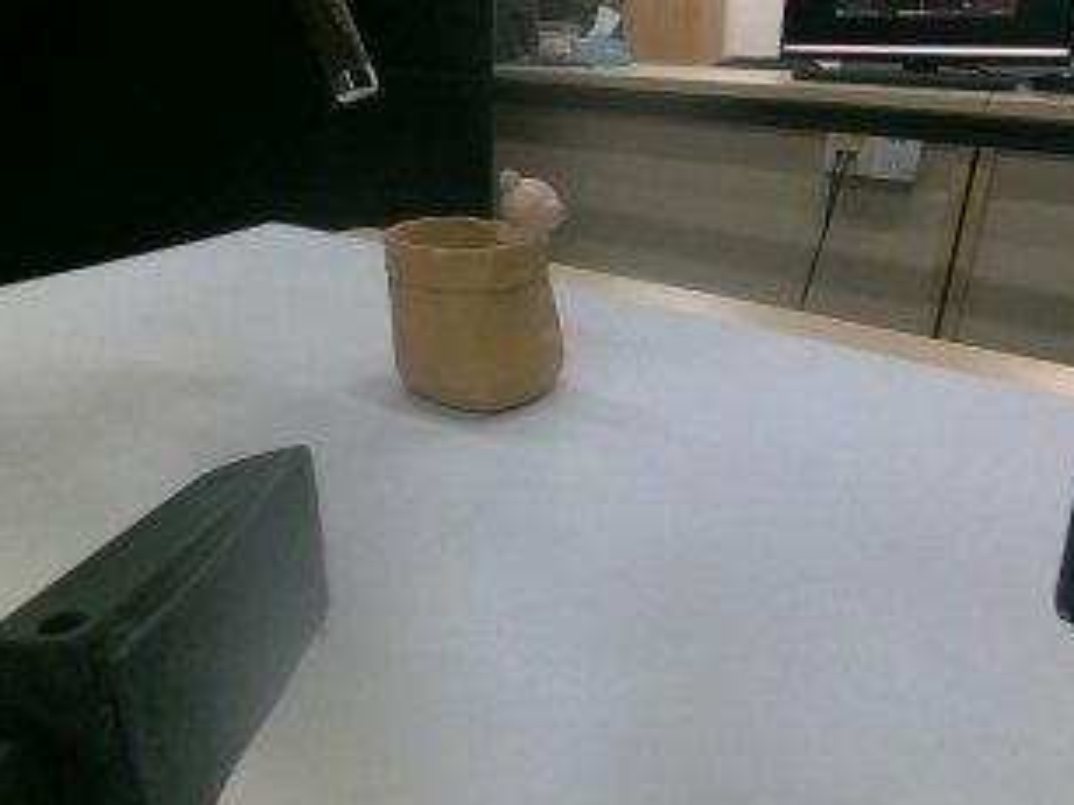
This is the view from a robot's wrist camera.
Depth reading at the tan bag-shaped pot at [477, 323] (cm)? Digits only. 34
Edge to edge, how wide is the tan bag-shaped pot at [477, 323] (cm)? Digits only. 8
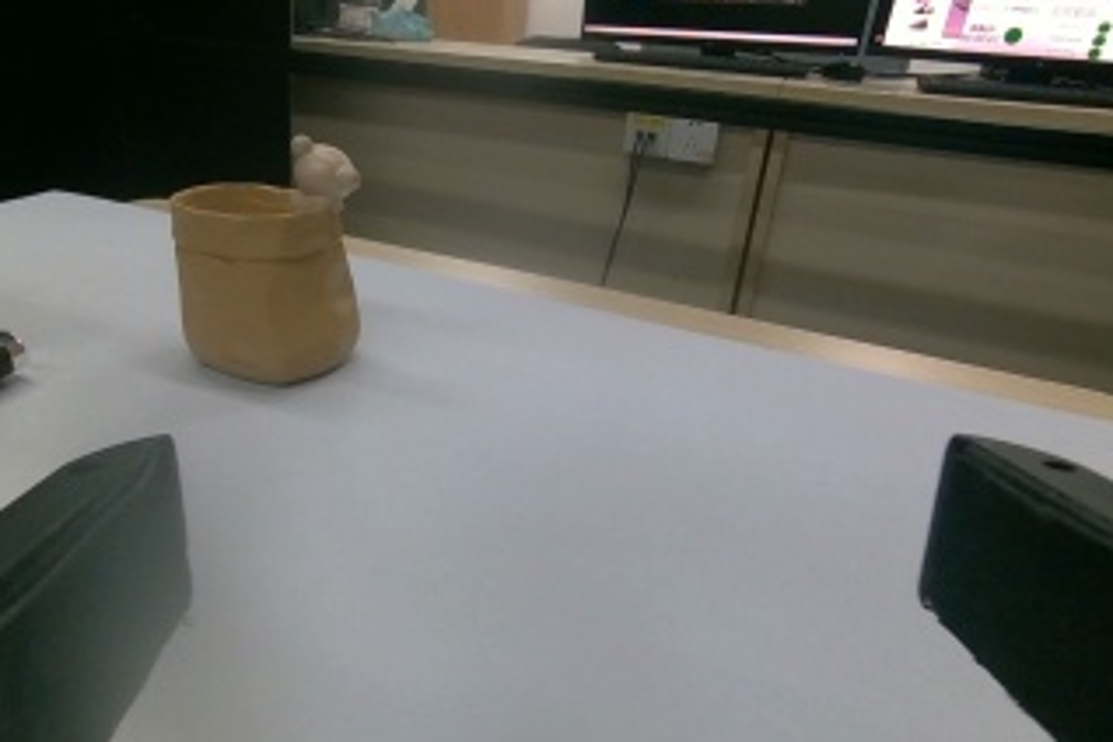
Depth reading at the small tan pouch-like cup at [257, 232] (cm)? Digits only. 32
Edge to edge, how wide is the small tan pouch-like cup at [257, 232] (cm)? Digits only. 8
